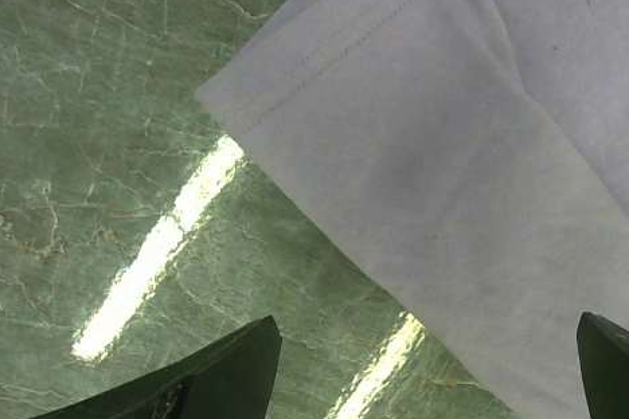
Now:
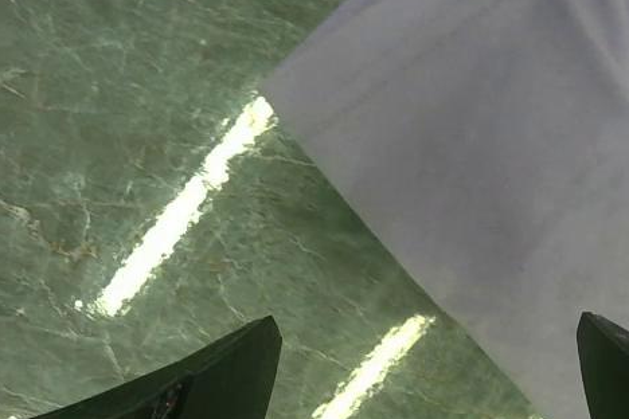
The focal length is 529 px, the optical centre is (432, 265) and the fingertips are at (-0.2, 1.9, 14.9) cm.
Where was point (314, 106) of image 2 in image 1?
[243, 107]
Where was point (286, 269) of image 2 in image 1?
[234, 254]
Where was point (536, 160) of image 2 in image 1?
[439, 143]
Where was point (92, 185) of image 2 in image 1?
[58, 190]
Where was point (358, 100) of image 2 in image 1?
[284, 102]
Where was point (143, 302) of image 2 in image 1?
[108, 292]
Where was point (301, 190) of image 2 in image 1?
[243, 184]
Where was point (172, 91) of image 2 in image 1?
[125, 106]
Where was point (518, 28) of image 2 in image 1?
[412, 35]
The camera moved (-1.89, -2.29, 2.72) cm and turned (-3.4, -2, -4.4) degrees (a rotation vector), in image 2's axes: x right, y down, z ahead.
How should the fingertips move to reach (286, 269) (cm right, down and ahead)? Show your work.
Same point in image 1: (234, 254)
Lens distortion: small
Corrected for the turn = (234, 254) rotated by (3.4, 2, 4.4) degrees = (257, 209)
Disparity in y = 209 - 269 = -60 px
Pixels from centre = 209 - 265 = -56 px
Depth = (focal length * move down - pixels from centre * move ahead) / disparity = (529 * (-2.29) - (-56) * 2.72) / (-60) = (-1211.41 - (-152.32)) / (-60) = -1059.09 / (-60) = 17.7 cm
Right of the camera = (x - centre x) * depth / focal length = (286 - 432) * 17.7 / 529 = -4.9 cm
Down from the camera = (y - centre y) * depth / focal length = (269 - 265) * 17.7 / 529 = 0.1 cm
From the fingertips = (right, down, depth) - fingertips = (-4.9, 0.1, 17.7) - (-0.2, 1.9, 14.9) = (-4.7, -1.8, 2.8) cm
Between the fingers? no
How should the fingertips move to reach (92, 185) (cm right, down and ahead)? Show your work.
Same point in image 1: (58, 190)
Lens distortion: small
Corrected for the turn = (58, 190) rotated by (3.4, 2, 4.4) degrees = (89, 132)
Disparity in y = 132 - 185 = -53 px
Pixels from centre = 132 - 265 = -133 px
Depth = (focal length * move down - pixels from centre * move ahead) / disparity = (529 * (-2.29) - (-133) * 2.72) / (-53) = (-1211.41 - (-361.76)) / (-53) = -849.65 / (-53) = 16.0 cm
Right of the camera = (x - centre x) * depth / focal length = (92 - 432) * 16.0 / 529 = -10.3 cm
Down from the camera = (y - centre y) * depth / focal length = (185 - 265) * 16.0 / 529 = -2.4 cm
From the fingertips = (right, down, depth) - fingertips = (-10.3, -2.4, 16.0) - (-0.2, 1.9, 14.9) = (-10.1, -4.3, 1.1) cm
Between the fingers? no
